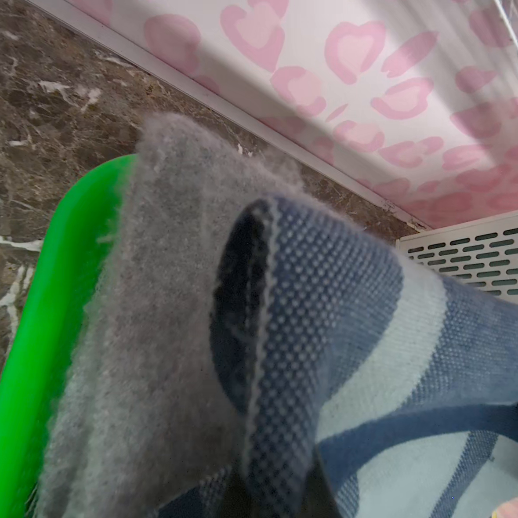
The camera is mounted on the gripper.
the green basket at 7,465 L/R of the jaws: left
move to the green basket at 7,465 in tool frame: left: 11.6 cm / down: 4.1 cm / forward: 1.3 cm
